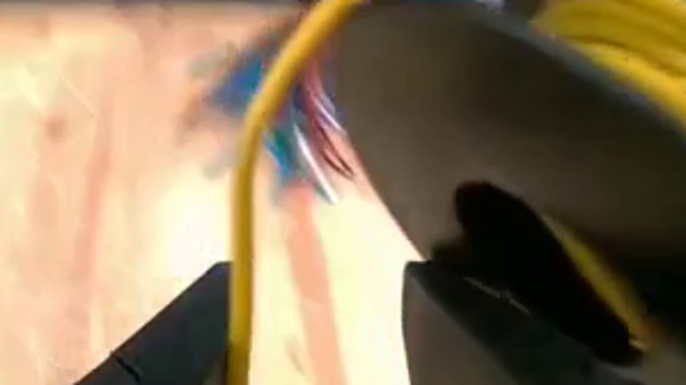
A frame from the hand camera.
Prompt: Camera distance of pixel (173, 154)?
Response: It's roughly 39.2 centimetres from the lens.

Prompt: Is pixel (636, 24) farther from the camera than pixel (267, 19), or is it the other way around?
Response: My answer is pixel (267, 19).

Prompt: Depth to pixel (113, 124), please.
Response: About 40.5 centimetres.

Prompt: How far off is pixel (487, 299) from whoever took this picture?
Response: Approximately 9.2 centimetres.

